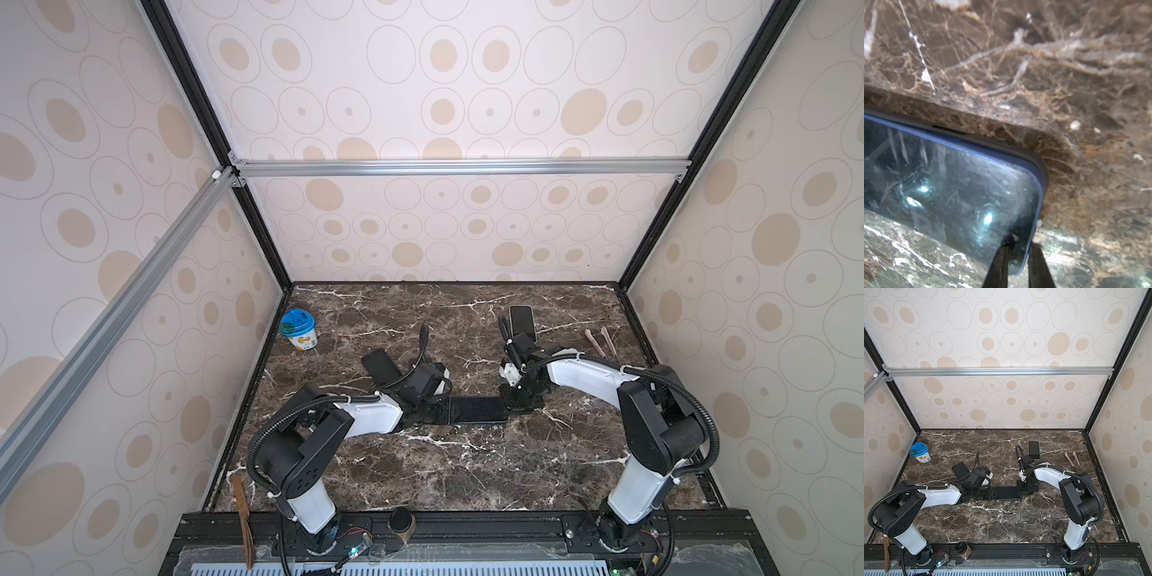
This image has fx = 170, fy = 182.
Lining up with the phone at (941, 189) — what's the left/right and up/down move for the gripper (centimetres)? A rough figure will do.
Answer:
left 4 cm, then up 3 cm
